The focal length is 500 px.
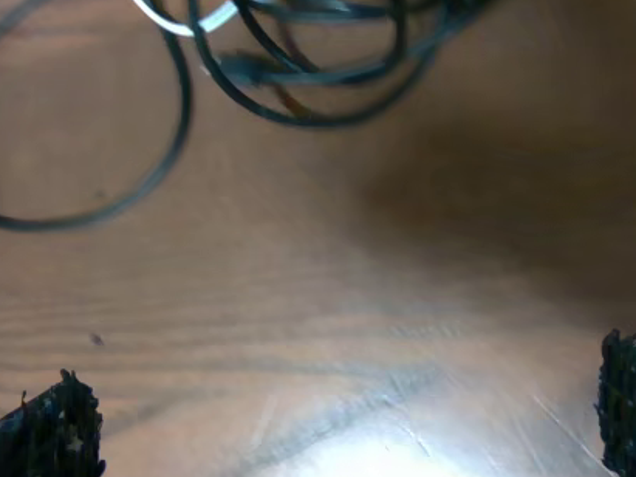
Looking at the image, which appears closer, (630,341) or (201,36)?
(630,341)

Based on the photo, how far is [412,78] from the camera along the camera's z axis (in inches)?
8.15

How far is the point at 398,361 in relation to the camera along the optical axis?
0.646ft

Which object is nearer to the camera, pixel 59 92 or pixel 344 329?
pixel 344 329

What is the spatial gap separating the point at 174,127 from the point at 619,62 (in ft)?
0.624

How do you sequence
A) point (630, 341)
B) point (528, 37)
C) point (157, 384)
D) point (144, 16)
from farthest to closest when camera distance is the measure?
point (144, 16)
point (157, 384)
point (528, 37)
point (630, 341)

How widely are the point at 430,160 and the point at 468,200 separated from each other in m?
0.022

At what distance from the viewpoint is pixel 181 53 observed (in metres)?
0.240

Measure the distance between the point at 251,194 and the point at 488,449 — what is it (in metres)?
0.139

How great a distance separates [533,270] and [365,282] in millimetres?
64

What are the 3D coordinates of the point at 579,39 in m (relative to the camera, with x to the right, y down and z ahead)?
(0.102, -0.078, 0.190)

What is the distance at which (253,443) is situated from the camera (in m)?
0.210

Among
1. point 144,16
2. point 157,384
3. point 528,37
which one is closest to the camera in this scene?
point 528,37

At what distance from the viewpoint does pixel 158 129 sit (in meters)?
0.239

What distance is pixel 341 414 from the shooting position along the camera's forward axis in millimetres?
201

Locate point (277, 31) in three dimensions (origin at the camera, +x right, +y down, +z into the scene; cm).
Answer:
(-1.8, -9.4, 22.7)

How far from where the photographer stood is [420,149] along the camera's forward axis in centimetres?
20.3

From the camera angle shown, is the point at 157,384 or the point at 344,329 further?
the point at 157,384

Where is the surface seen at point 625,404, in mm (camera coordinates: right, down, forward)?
(53, 28, 85)

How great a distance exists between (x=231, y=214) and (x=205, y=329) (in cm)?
5.1

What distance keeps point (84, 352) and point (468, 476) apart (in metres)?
0.175

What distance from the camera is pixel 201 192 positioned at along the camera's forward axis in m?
0.229

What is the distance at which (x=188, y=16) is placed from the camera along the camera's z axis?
241mm
